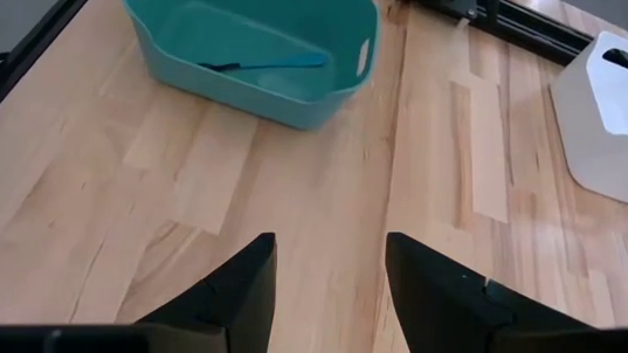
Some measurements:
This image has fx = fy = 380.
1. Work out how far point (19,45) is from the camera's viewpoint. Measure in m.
0.314 meters.
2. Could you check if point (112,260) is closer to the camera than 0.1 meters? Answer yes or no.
No.
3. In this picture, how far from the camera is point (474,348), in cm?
6.6 centimeters.
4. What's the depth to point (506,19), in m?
0.561 meters.
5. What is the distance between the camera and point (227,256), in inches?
11.3 inches.
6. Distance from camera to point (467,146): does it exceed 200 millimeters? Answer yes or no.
Yes.
